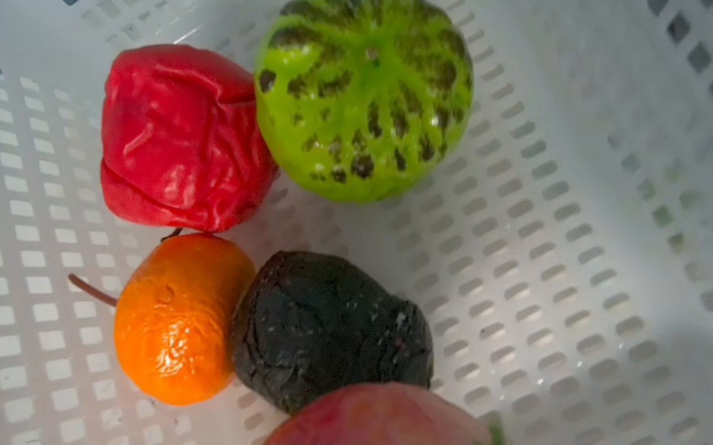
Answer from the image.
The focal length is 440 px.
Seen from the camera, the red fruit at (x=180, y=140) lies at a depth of 6 in.
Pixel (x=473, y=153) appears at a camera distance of 8 in.
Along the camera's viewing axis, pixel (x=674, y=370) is 6 in out.
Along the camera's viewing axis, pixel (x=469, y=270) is 8 in out.
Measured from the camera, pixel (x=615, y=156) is 7 in away.
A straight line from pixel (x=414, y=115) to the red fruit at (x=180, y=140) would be 3 in long.
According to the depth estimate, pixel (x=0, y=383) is 6 in from the camera.
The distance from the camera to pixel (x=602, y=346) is 7 in.
